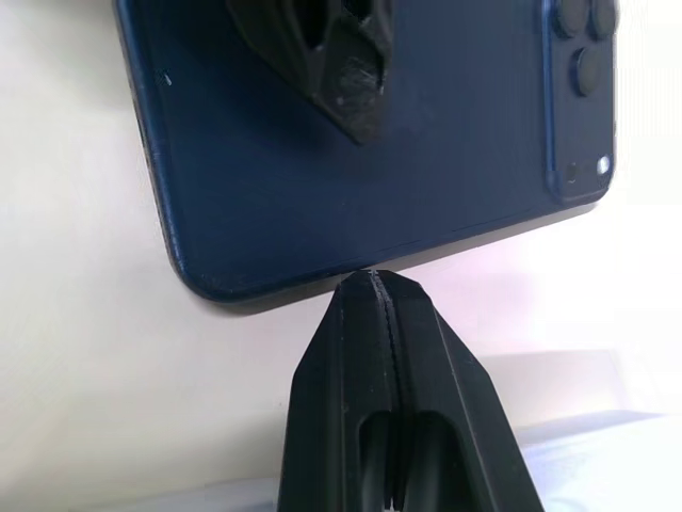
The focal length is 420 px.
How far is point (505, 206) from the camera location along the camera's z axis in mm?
141

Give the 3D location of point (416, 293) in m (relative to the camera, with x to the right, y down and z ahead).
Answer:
(0.015, 0.007, 0.079)

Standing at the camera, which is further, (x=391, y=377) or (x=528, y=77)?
(x=528, y=77)

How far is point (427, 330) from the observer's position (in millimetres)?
70

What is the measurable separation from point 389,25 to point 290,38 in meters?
0.022

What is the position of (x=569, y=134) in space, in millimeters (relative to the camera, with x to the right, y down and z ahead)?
(90, -46, 161)

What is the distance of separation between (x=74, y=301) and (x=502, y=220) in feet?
0.417

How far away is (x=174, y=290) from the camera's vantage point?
0.094 m

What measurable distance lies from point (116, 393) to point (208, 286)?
0.030 metres

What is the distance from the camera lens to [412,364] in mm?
63

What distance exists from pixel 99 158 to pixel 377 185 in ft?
0.210

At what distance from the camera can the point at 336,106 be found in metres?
0.082

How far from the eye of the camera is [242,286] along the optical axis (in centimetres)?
9.6

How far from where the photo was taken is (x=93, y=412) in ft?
0.289

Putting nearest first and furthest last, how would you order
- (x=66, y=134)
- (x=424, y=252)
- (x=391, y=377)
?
(x=391, y=377) → (x=66, y=134) → (x=424, y=252)

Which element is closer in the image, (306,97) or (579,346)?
(306,97)

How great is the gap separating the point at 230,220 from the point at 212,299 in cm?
1.9

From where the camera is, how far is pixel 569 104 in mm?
161

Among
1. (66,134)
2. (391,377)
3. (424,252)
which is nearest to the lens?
(391,377)

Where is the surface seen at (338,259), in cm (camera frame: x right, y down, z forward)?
(0.1, 0.1, 10.5)

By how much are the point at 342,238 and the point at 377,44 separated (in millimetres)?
44

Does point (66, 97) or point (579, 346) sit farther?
point (579, 346)

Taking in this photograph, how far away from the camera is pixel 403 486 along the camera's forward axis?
61 millimetres
